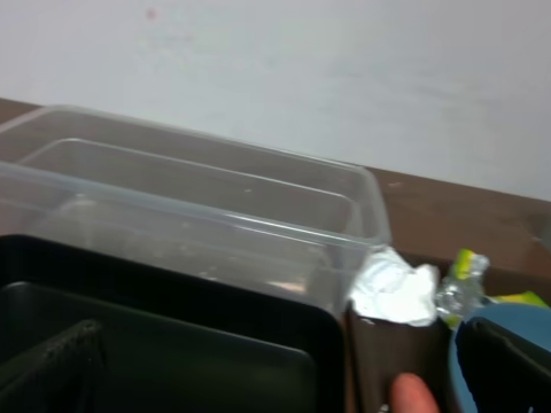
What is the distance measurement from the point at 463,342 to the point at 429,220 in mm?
445

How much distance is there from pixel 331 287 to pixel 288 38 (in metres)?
0.39

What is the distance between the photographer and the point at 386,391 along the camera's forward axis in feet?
0.88

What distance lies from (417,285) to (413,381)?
11.6cm

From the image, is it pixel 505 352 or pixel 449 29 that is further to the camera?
pixel 449 29

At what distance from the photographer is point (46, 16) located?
537 mm

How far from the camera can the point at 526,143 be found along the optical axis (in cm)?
59.1

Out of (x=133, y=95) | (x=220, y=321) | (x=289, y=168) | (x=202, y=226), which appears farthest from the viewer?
(x=133, y=95)

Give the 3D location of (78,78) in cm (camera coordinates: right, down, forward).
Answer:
(-30.3, -19.7, 57.8)

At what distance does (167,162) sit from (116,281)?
14.2 centimetres

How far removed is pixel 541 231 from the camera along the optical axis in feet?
1.78

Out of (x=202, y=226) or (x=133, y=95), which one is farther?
(x=133, y=95)

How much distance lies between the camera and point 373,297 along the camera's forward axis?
327mm

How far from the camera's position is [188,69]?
56.3 centimetres

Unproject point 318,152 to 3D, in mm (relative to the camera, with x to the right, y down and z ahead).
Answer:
(71, -90, 616)

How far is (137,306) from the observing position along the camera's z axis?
292 mm

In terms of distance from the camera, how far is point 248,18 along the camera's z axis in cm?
52.4

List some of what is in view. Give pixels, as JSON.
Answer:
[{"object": "tub", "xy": [178, 194]}]
